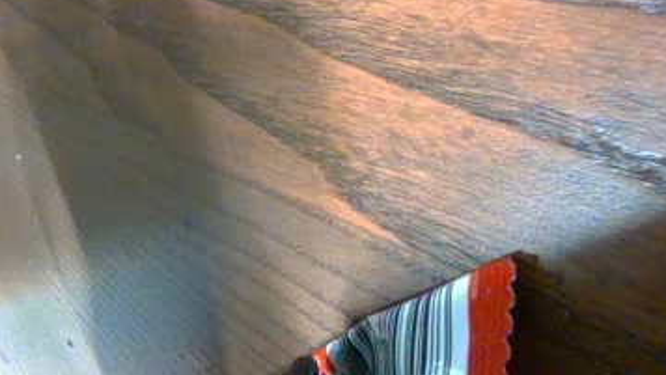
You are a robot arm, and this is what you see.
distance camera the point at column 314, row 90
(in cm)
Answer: 9.0 centimetres or so.
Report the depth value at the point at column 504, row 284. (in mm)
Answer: Looks like 70 millimetres.
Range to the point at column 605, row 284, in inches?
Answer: Its depth is about 2.5 inches.
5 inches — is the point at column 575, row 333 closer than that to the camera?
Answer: yes
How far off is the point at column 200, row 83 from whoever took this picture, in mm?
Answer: Roughly 115 millimetres from the viewpoint.
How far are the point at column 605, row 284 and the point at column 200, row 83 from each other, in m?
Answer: Straight line: 0.080 metres.
